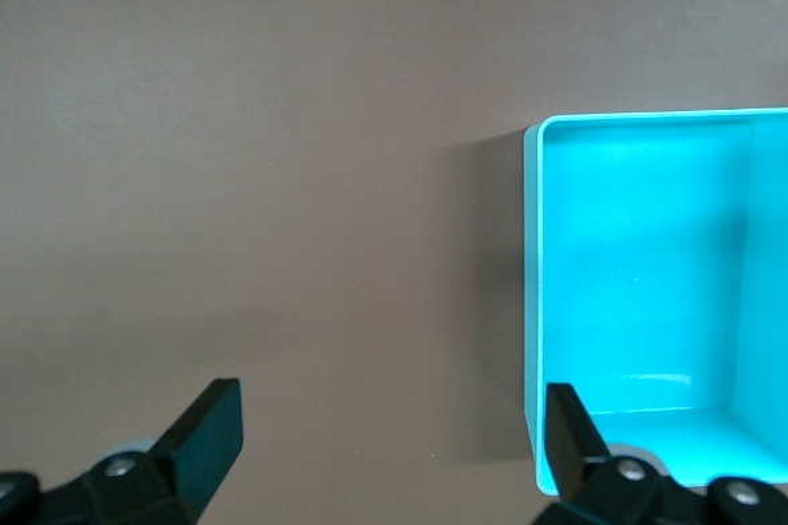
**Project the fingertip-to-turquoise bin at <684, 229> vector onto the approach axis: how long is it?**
The forward distance from the fingertips along the gripper's pointing direction to the turquoise bin at <684, 229> is 33.9cm.

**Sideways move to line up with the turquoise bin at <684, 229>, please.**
In the left-right direction, the turquoise bin at <684, 229> is displaced from the claw by 26.0cm right.

